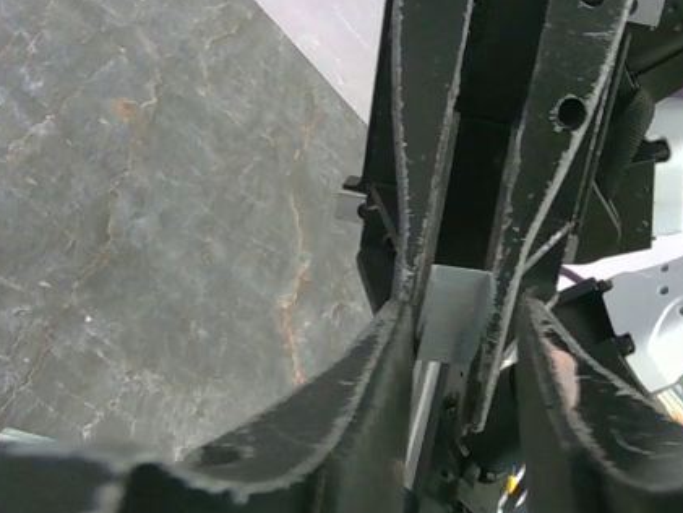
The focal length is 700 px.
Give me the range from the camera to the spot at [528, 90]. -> 17.4cm
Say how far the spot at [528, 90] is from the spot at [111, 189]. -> 28.6cm
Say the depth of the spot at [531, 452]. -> 10.5cm
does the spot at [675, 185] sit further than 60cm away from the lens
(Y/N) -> N
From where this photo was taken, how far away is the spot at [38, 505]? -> 3.6cm
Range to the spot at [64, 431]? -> 31.4cm
